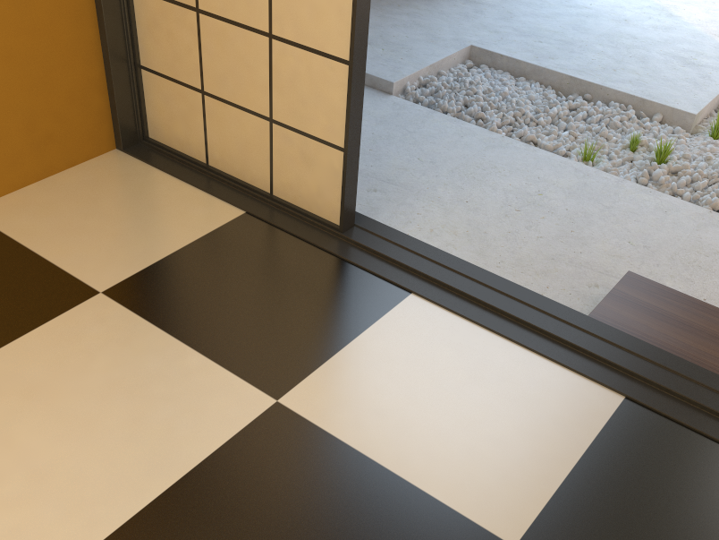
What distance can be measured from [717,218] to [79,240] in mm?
2317

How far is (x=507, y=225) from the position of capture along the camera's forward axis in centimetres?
292

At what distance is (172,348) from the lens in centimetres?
205

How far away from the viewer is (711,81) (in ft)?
13.3

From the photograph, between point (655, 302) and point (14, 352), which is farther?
point (655, 302)

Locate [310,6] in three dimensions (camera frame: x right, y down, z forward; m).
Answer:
(-0.13, -0.71, 2.24)

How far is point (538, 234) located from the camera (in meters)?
2.89

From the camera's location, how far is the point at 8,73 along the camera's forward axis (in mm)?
2472

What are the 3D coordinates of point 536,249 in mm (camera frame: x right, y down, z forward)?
(620, -70, 2802)

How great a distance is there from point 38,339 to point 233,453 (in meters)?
0.66

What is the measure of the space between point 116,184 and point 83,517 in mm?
1403

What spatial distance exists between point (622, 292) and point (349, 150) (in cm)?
94

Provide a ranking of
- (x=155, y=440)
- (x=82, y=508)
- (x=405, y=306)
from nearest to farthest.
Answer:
1. (x=82, y=508)
2. (x=155, y=440)
3. (x=405, y=306)

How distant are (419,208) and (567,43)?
1.91 meters

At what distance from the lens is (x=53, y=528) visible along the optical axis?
1569 mm

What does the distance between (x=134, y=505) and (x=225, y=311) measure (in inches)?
27.1

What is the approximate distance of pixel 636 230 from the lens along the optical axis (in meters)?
2.95

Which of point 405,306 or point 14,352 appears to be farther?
point 405,306

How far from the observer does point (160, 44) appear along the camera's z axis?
269 cm

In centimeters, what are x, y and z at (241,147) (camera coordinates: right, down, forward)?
(-39, -40, 267)

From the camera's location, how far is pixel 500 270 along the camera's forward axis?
2.68 m

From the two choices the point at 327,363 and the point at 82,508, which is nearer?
the point at 82,508

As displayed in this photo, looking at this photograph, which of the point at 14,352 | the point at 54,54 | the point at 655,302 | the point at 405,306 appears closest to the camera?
the point at 14,352
